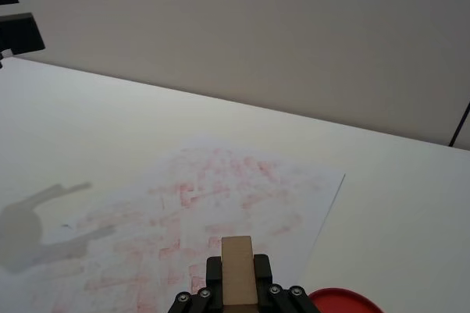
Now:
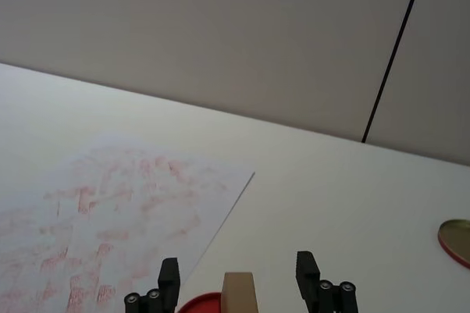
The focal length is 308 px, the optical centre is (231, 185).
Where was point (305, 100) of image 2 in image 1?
[388, 103]
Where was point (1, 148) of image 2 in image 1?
[101, 147]
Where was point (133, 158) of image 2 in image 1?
[223, 158]
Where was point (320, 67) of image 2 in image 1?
[407, 69]
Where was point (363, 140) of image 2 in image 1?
[451, 144]
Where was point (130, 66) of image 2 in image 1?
[207, 72]
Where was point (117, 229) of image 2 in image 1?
[222, 223]
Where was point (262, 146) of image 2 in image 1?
[346, 149]
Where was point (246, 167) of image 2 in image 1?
[335, 169]
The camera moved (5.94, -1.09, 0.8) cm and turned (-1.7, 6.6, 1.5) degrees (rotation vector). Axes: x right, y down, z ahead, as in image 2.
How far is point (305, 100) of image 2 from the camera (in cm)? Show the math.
Same point in image 1: (388, 103)
Lens distortion: small
Without the rotation = (388, 103) rotated by (1.7, -6.6, -1.5) degrees = (345, 94)
Disparity in x = 345 − 305 = 40 px
Pixels from centre = 345 − 231 = 114 px
Depth = (focal length × move right − pixels from centre × move ahead) / disparity = (308 × 5.94 − 114 × 0.8) / 40 = (1829.52 − 91.2) / 40 = 1738.32 / 40 = 43.5 cm
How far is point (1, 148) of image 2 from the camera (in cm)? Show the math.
Same point in image 1: (101, 147)
Lens distortion: small
Without the rotation = (101, 147) rotated by (1.7, -6.6, -1.5) degrees = (55, 139)
Disparity in x = 55 − 1 = 54 px
Pixels from centre = 55 − 231 = -176 px
Depth = (focal length × move right − pixels from centre × move ahead) / disparity = (308 × 5.94 − (-176) × 0.8) / 54 = (1829.52 − (-140.8)) / 54 = 1970.32 / 54 = 36.5 cm
